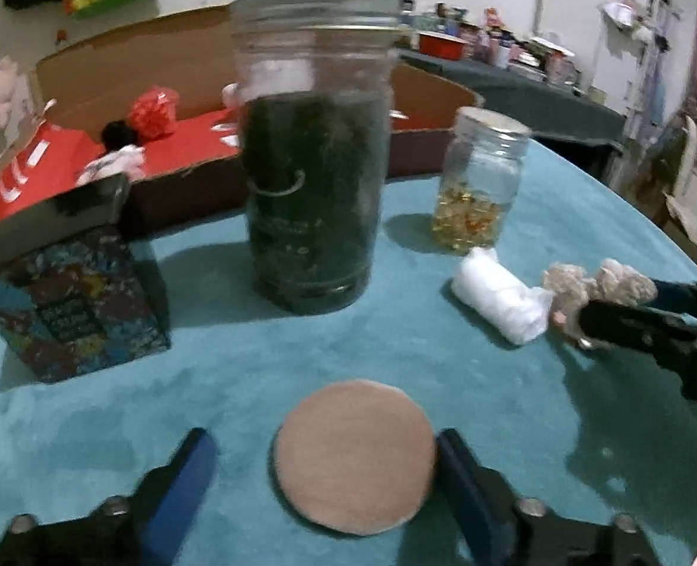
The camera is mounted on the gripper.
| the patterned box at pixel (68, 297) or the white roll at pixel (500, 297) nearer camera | The patterned box |
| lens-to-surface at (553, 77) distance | 106.8 centimeters |
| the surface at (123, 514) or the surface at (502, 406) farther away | The surface at (502, 406) |
